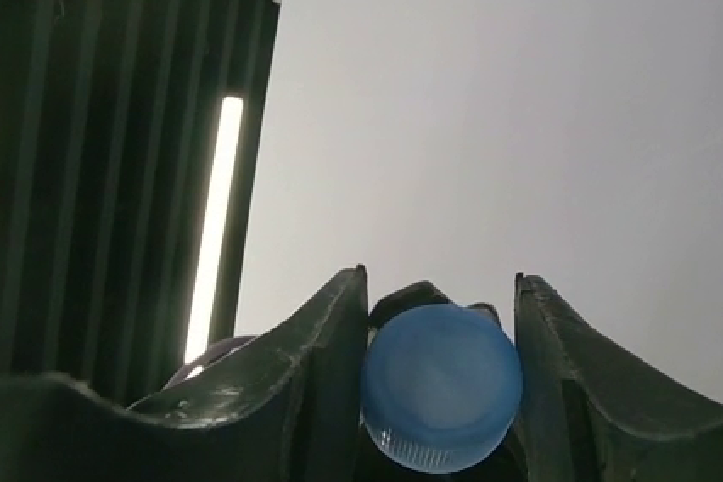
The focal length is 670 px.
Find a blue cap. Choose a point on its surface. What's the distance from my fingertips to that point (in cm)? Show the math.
Where the fingertips would meet: at (443, 286), depth ≈ 14.9 cm
Blue cap: at (440, 389), depth ≈ 12.8 cm
Forward = object depth − fingertip depth = 12.8 − 14.9 = -2.1 cm
Right of the fingertips ≈ 0.0 cm
Down from the fingertips ≈ 1.7 cm
Total distance = √(forward² + right² + down²) = √((-2.1)² + 0.0² + 1.7²) = 2.7 cm
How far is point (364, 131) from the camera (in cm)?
91.6
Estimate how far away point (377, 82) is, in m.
0.91
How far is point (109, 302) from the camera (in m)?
1.98
